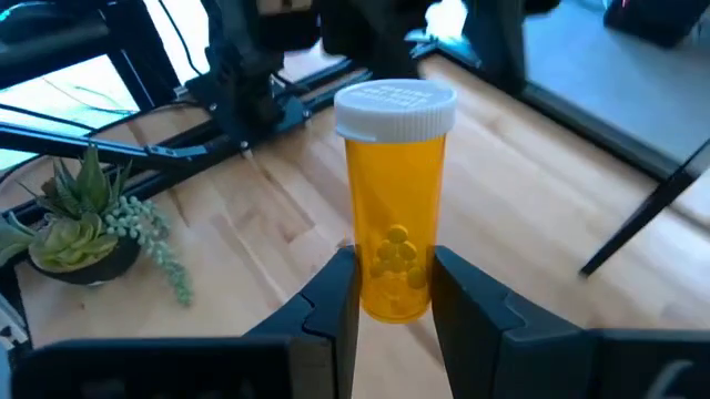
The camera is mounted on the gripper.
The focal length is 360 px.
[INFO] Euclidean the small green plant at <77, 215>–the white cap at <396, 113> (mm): 432
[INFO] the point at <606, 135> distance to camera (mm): 548
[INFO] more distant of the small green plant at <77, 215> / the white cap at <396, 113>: small green plant
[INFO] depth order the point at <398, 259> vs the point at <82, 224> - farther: point at <82, 224>
